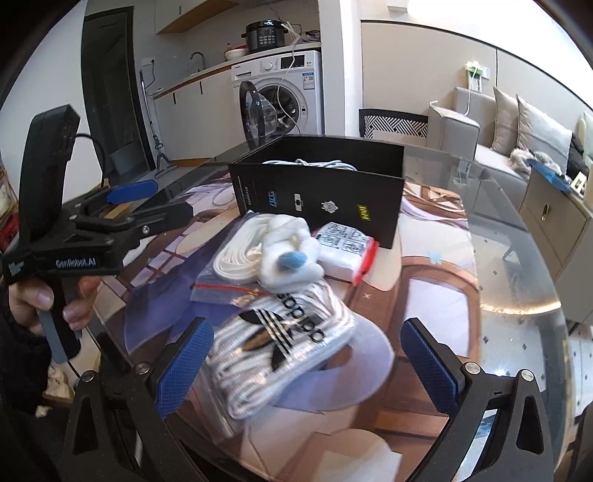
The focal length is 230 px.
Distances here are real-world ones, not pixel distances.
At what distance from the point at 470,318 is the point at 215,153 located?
209.6 cm

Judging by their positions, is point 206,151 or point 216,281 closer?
point 216,281

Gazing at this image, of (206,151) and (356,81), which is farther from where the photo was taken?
(206,151)

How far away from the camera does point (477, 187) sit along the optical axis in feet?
1.155

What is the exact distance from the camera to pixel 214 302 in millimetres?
178

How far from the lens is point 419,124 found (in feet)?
4.412

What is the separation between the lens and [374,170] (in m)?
0.276

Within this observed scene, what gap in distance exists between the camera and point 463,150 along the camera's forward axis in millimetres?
766

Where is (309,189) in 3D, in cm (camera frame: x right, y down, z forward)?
(0.2, -6.3, 20.5)

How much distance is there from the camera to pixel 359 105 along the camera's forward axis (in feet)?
4.433

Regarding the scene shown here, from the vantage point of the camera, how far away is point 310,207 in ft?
0.712

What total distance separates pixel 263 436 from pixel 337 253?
141 millimetres

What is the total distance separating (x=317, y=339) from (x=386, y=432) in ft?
0.242

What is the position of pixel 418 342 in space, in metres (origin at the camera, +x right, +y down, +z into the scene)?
(0.049, 0.038, 0.087)

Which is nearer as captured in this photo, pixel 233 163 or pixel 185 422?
pixel 185 422

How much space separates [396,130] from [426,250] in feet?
5.501

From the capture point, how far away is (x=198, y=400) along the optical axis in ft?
0.379

